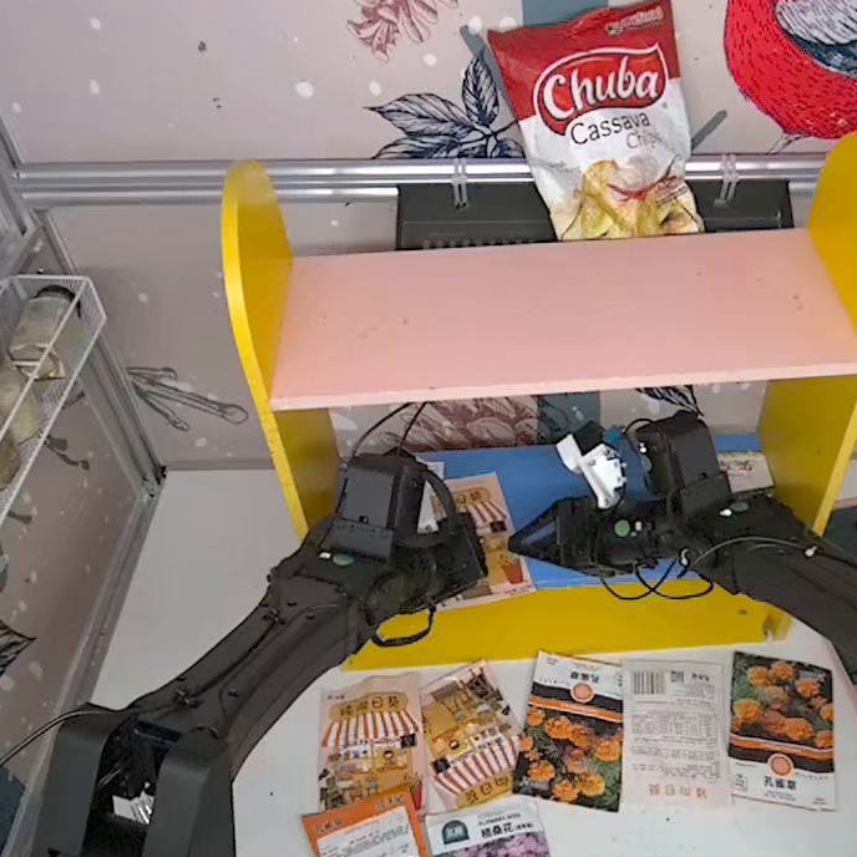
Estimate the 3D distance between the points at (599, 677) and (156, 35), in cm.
78.5
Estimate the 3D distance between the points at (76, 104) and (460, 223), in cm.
40.3
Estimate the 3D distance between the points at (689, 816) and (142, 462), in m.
0.86
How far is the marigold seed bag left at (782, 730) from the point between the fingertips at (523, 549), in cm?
34.2
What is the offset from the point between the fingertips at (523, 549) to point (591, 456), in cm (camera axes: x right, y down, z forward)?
6.7, -9.3, -3.7
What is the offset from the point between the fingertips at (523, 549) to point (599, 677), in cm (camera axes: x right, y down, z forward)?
8.4, 14.3, 8.5
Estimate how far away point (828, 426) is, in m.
0.80
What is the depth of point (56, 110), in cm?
91.7
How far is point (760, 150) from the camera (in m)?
0.97
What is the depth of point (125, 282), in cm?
107.3
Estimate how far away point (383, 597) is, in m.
0.68
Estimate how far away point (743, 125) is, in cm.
95.4
